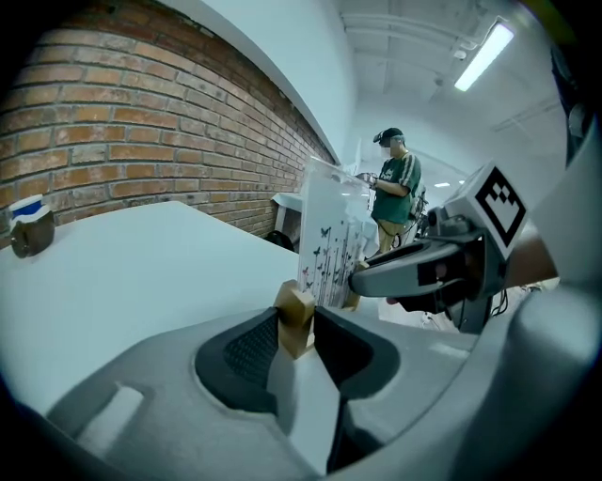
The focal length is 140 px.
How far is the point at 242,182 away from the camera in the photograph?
759mm

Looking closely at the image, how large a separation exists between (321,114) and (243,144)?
2.760 ft

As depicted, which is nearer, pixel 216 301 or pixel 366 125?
pixel 216 301

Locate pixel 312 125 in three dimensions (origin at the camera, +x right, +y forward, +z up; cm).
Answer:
(12.8, 109.3, 102.3)

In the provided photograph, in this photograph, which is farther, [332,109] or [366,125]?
[366,125]

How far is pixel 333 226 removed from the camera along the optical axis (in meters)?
0.114

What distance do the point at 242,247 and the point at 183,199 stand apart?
48.4 centimetres

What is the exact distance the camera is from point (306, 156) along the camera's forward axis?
1.358m

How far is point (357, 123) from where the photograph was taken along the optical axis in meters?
2.172

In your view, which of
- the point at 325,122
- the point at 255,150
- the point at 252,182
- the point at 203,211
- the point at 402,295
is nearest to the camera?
the point at 402,295

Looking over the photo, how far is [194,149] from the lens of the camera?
0.442 m

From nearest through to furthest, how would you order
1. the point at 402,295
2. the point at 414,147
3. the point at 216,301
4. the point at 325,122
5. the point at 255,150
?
the point at 402,295 < the point at 216,301 < the point at 255,150 < the point at 325,122 < the point at 414,147

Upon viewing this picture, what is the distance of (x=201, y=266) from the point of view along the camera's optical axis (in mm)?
169

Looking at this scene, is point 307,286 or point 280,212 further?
point 280,212

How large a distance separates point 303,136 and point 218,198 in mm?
998

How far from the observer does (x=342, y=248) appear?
0.376 feet

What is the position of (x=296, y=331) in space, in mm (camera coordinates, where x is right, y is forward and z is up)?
(-2, 101, -74)

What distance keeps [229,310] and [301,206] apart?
1021mm

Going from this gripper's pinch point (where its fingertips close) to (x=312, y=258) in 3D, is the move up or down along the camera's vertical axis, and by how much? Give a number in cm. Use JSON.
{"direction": "up", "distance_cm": 3.8}

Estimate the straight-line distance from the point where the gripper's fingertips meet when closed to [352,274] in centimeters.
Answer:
5.1

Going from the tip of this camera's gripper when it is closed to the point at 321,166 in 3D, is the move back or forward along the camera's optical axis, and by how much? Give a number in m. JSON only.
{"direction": "back", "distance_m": 0.028}

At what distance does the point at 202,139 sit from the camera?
1.483ft

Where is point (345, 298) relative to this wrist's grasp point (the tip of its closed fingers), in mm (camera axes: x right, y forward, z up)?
(41, 28, -10)

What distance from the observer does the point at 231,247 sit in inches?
9.09

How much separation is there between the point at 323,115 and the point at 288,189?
77.3cm

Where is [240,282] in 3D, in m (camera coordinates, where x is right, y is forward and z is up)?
(-0.072, 0.165, -0.056)

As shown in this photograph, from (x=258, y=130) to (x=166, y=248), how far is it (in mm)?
823
